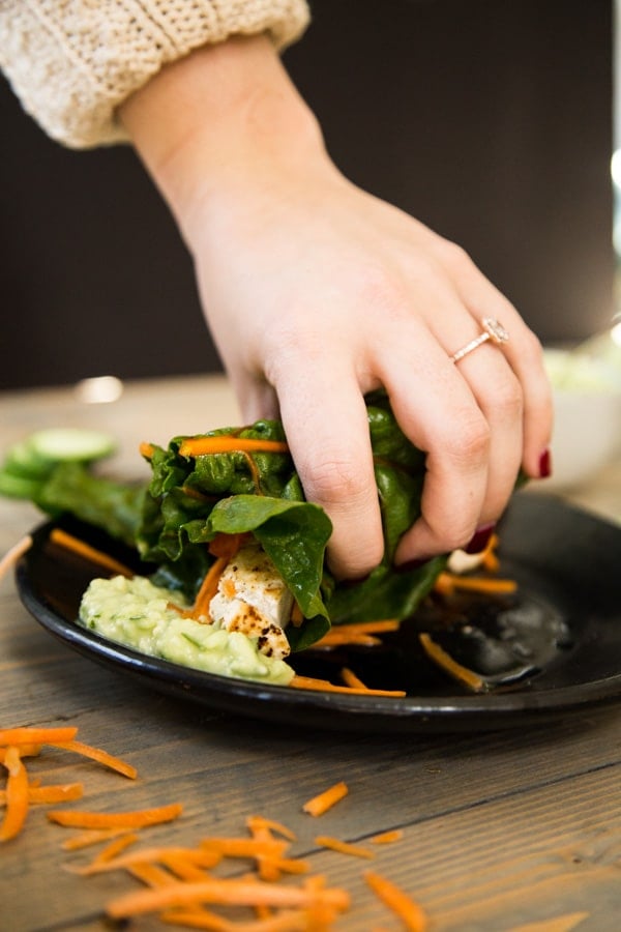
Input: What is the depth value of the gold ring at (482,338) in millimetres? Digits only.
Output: 427
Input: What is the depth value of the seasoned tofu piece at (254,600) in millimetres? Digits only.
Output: 396
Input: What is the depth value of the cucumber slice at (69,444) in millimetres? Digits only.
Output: 645
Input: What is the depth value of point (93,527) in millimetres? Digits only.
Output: 498
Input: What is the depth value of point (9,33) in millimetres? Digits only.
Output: 468
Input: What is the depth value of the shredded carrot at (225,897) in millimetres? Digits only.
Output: 319
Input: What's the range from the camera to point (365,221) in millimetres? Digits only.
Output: 442
